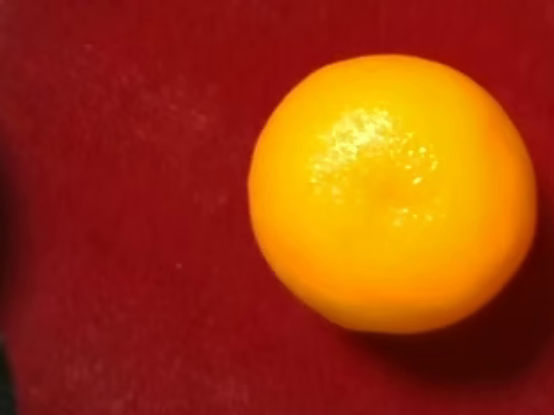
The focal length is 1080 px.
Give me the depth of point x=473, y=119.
around 26.5 centimetres

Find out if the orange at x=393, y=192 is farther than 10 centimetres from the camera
yes

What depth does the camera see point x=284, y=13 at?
around 33.6 centimetres

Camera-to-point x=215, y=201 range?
around 33.4 centimetres

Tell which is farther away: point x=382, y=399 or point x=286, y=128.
point x=382, y=399

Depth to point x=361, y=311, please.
around 26.8 centimetres

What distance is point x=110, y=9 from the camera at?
around 34.2 centimetres

